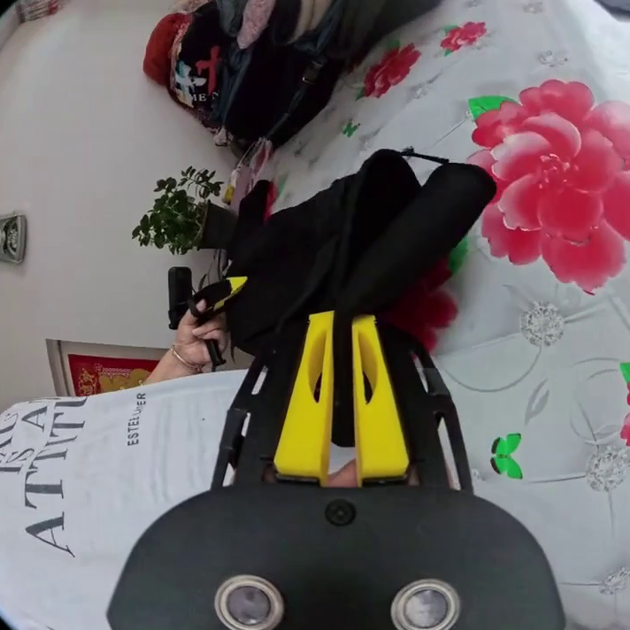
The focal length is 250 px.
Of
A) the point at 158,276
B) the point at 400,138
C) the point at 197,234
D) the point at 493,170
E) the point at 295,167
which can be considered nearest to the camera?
the point at 493,170

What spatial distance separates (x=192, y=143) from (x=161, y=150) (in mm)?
202

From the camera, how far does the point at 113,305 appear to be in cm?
135.0

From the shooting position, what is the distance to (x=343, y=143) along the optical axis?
17.74 inches

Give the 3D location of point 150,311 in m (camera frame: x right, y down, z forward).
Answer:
(-1.134, -0.031, 1.512)

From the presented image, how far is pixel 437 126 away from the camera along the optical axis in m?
0.25

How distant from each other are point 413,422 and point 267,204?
0.89 metres

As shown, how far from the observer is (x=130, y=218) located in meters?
1.24

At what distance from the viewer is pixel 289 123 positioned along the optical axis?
686 mm

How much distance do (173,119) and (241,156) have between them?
541 mm

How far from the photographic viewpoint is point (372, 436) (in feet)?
0.21

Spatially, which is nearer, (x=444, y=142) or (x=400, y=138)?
(x=444, y=142)

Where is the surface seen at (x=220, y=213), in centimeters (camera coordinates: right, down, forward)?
(-44.5, -47.0, 106.6)

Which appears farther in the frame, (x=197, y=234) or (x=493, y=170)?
(x=197, y=234)

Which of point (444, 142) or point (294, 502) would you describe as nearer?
point (294, 502)

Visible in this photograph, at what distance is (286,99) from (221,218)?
62.0 cm

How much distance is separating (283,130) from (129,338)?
63.74 inches

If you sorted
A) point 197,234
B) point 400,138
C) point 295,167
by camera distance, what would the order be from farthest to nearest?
point 197,234 > point 295,167 > point 400,138

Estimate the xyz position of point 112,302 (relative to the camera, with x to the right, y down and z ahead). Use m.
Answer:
(-1.342, -0.090, 1.341)

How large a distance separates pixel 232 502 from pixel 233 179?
1514mm

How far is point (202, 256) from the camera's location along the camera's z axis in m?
1.55

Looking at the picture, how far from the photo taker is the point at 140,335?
1.52 metres

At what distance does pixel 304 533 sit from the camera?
0.04 metres
